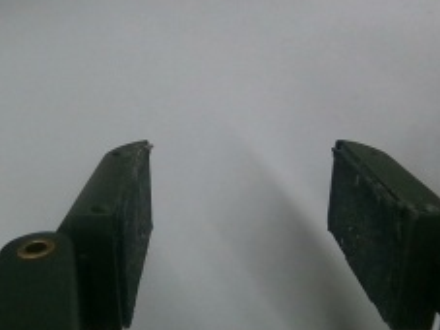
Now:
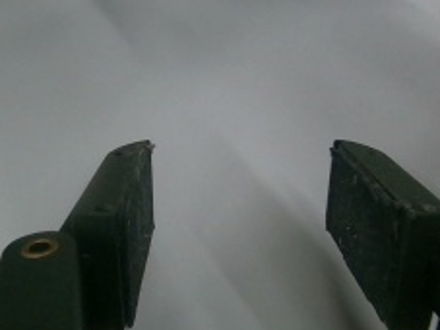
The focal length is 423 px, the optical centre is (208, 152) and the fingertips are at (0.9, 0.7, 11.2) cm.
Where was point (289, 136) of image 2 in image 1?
[287, 131]
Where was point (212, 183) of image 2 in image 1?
[214, 176]
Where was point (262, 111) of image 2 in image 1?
[262, 108]
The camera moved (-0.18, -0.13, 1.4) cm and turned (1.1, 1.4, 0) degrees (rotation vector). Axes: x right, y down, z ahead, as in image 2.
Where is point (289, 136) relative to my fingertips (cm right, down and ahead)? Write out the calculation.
In image 1: (287, 131)
Lens distortion: small
Corrected for the turn = (287, 131) rotated by (-1.1, -1.4, 0) degrees = (276, 139)
Disparity in x = 276 - 289 = -13 px
Pixels from centre = 276 - 208 = 68 px
Depth = (focal length * move right - pixels from centre * move ahead) / disparity = (423 * (-0.18) - 68 * 1.4) / (-13) = (-76.14 - 95.2) / (-13) = -171.34 / (-13) = 13.2 cm
Right of the camera = (x - centre x) * depth / focal length = (289 - 208) * 13.2 / 423 = 2.5 cm
Down from the camera = (y - centre y) * depth / focal length = (136 - 152) * 13.2 / 423 = -0.5 cm
Offset = (right, down, depth) - fingertips = (2.5, -0.5, 13.2) - (0.9, 0.7, 11.2) = (1.6, -1.2, 2.0) cm
Between the fingers? no
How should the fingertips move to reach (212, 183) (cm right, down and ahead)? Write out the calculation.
In image 1: (214, 176)
Lens distortion: small
Corrected for the turn = (214, 176) rotated by (-1.1, -1.4, 0) degrees = (204, 184)
Disparity in x = 204 - 212 = -8 px, too small to triangulate
Depth ≈ 13.7 cm
Right of the camera = (x - centre x) * depth / focal length = (212 - 208) * 13.7 / 423 = 0.1 cm
Down from the camera = (y - centre y) * depth / focal length = (183 - 152) * 13.7 / 423 = 1.0 cm
Offset = (right, down, depth) - fingertips = (0.1, 1.0, 13.7) - (0.9, 0.7, 11.2) = (-0.8, 0.3, 2.5) cm
Between the fingers? no
